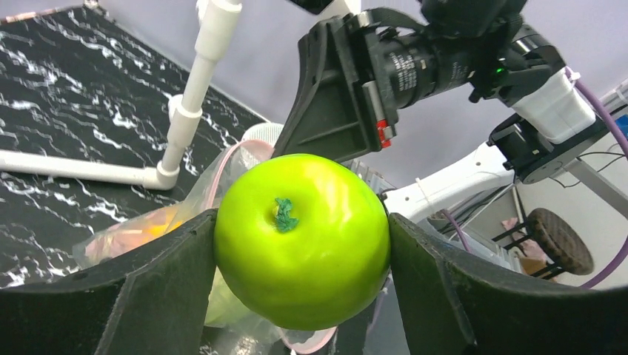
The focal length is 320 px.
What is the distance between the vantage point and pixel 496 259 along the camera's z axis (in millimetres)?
880

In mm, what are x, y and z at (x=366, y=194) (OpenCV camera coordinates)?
(23, 5, 130)

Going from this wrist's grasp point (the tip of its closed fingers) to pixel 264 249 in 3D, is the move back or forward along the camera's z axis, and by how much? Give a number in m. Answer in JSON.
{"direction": "back", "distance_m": 0.035}

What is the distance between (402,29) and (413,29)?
0.58 inches

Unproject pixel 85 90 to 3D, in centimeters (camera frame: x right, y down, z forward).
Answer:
(-40.6, -16.4, 57.7)

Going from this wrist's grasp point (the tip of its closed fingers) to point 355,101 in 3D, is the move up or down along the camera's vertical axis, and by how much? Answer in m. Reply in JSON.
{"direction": "up", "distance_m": 0.076}

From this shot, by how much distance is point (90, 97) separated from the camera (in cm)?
57.4

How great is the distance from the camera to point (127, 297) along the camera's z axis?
0.07 meters

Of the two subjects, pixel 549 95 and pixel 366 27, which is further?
pixel 549 95

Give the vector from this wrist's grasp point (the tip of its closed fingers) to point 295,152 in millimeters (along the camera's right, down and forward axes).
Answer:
(-7, -39, 92)

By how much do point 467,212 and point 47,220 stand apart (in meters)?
0.84

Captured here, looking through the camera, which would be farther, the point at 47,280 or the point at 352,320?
the point at 352,320

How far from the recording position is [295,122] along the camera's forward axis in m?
0.24

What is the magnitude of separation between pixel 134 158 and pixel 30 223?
0.571ft

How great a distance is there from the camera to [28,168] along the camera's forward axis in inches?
17.01

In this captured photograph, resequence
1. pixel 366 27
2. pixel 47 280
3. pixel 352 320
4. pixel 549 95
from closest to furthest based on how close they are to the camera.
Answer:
pixel 366 27, pixel 549 95, pixel 47 280, pixel 352 320

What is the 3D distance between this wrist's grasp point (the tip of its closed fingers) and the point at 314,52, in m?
0.14

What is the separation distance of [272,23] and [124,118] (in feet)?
1.16

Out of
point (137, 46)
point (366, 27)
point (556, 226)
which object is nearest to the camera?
point (366, 27)

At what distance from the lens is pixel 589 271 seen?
4.511 ft

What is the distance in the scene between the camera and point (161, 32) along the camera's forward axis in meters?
0.78

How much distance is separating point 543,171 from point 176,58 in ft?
2.56

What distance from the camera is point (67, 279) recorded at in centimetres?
7.3

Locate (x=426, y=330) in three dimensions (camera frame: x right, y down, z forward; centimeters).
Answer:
(3.7, 4.6, 9.8)

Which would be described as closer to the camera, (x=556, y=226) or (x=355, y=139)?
(x=355, y=139)

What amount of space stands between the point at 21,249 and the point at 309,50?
0.42m

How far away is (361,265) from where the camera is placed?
116 millimetres
